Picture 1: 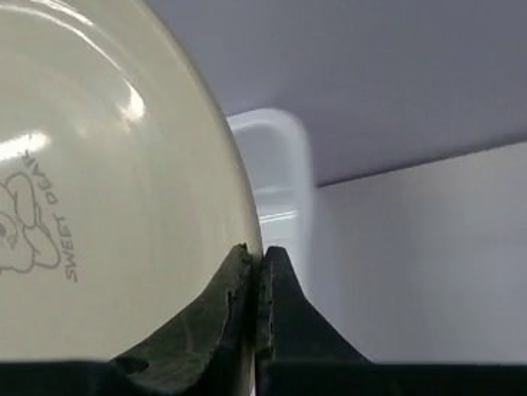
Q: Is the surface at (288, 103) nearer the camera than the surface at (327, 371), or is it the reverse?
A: the surface at (327, 371)
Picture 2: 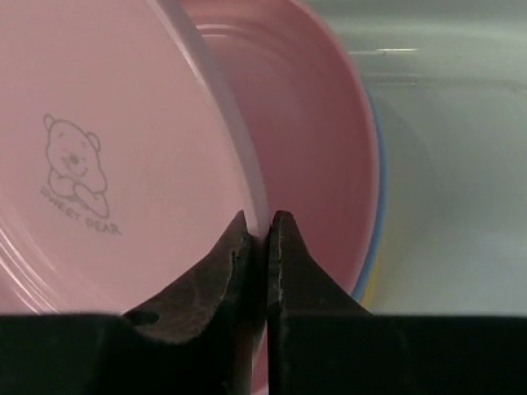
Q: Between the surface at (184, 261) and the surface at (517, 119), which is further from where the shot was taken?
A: the surface at (517, 119)
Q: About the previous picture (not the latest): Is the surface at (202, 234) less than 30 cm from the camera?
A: yes
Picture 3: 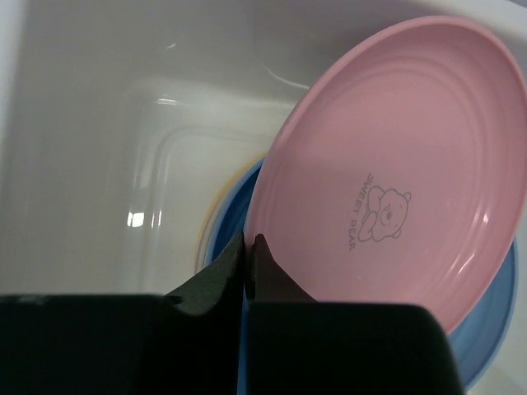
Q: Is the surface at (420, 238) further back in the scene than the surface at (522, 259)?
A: no
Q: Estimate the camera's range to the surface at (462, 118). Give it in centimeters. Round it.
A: 18 cm
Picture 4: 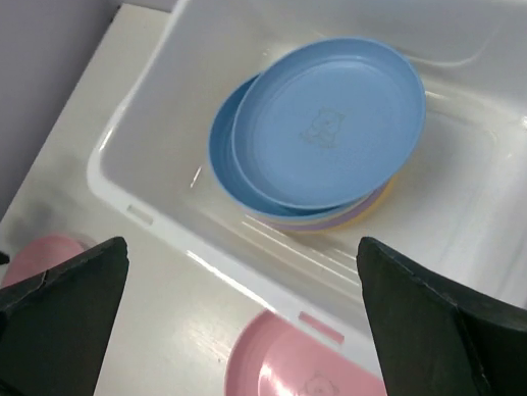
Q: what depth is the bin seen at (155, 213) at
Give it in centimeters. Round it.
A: 39 cm
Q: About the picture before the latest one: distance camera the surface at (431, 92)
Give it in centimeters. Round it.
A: 16 cm
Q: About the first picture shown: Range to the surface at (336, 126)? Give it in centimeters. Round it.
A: 49 cm
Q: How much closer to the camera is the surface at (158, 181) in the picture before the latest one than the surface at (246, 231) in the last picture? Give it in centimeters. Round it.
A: 25 cm
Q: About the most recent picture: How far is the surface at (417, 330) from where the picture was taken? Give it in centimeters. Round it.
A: 9 cm
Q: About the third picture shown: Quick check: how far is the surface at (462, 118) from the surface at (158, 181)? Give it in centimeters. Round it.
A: 21 cm
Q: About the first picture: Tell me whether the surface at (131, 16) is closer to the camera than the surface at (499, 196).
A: yes
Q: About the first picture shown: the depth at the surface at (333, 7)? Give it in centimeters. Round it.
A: 36 cm
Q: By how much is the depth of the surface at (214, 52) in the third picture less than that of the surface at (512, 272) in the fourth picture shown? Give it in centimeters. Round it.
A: 7 cm
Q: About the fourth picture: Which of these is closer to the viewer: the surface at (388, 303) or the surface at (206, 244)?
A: the surface at (388, 303)
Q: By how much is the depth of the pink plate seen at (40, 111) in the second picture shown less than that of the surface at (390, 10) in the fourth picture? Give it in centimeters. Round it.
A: 22 cm
